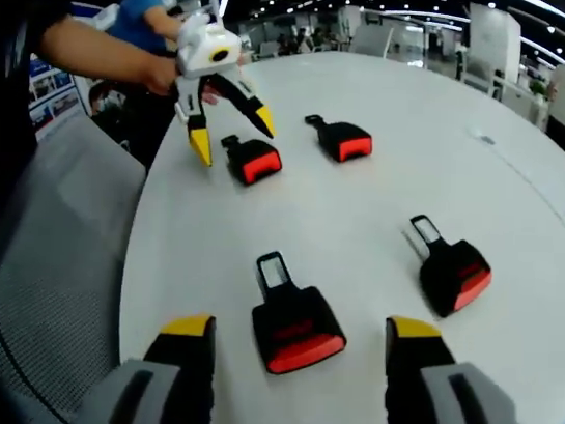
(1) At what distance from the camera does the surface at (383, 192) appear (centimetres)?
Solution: 20.7
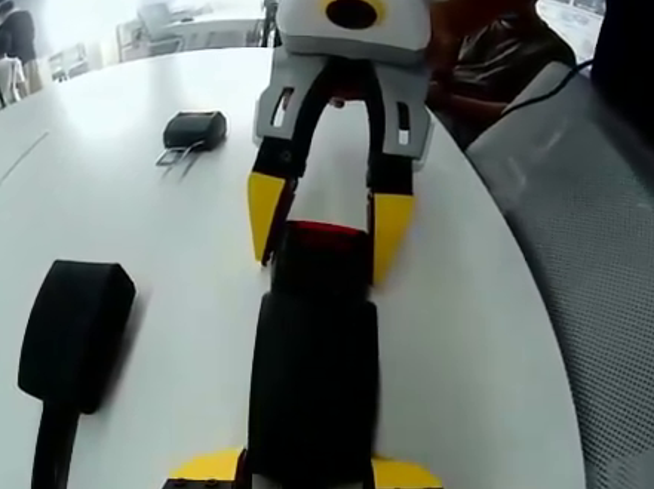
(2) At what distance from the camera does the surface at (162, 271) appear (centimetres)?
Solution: 15.8
